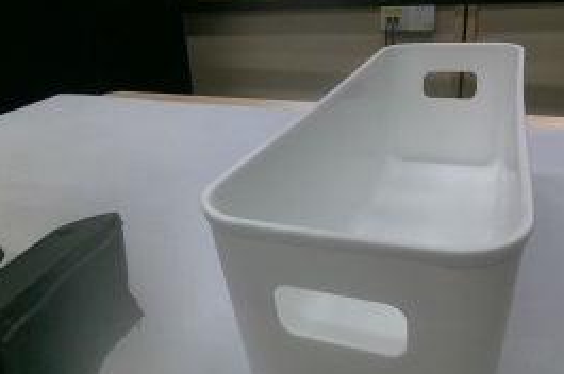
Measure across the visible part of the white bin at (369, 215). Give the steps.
Actual size ~ 8.7 cm
Edge pixels: (220, 258), (522, 242)
Apparent size = sqrt((522 - 220)**2 + (258 - 242)**2) = 302 px
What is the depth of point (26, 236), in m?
0.332
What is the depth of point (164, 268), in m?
0.283
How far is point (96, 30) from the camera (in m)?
1.538
